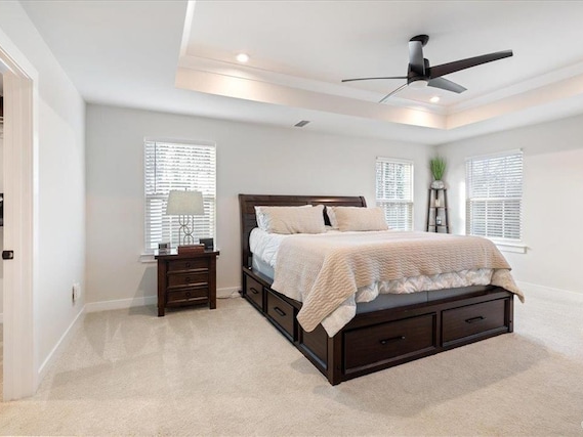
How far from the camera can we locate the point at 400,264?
7.50 ft

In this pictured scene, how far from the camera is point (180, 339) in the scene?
272cm

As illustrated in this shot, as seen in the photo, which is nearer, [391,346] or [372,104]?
[391,346]

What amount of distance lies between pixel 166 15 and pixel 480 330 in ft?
11.4

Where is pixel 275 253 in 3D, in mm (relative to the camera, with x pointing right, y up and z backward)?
(-164, -350, -3046)

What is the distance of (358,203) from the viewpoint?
4935 millimetres

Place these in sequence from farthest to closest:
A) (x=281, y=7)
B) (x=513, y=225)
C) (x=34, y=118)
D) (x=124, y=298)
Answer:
(x=513, y=225) > (x=124, y=298) > (x=281, y=7) > (x=34, y=118)

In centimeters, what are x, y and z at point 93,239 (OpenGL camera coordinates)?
(-229, -25, -349)

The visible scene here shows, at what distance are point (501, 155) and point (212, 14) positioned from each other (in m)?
4.61

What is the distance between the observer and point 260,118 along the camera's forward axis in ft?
13.0

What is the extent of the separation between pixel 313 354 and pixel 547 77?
3951mm

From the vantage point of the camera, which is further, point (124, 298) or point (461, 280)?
point (124, 298)

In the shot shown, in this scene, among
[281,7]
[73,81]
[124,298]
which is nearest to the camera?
[281,7]

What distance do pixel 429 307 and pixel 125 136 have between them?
12.2 feet

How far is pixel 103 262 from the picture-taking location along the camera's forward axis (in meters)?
3.53

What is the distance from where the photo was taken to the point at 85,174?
3.41 m

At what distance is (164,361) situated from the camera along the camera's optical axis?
2.32 meters

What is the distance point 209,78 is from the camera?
3.14 meters

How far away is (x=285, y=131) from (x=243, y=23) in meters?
2.09

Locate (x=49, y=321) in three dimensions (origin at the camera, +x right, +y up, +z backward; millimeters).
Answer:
(-1787, -765, -2230)

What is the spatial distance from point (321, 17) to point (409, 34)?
824mm

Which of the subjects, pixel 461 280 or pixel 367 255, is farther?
pixel 461 280

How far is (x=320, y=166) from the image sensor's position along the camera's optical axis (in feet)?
15.7
